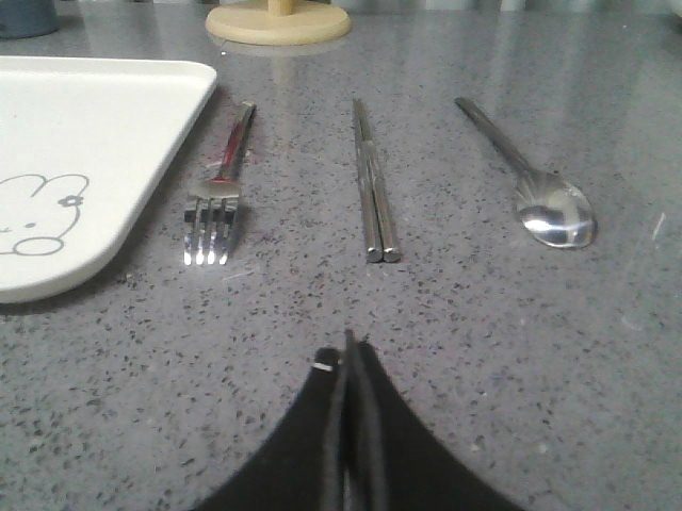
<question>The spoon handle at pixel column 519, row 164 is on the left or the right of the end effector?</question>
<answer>right</answer>
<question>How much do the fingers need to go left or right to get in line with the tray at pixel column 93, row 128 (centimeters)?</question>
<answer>15.7 cm left</answer>
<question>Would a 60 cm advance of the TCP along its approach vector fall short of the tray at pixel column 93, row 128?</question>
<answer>no</answer>
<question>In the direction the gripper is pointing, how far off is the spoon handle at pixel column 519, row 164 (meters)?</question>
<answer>0.198 m</answer>
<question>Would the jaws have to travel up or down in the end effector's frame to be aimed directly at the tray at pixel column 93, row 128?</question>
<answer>up</answer>
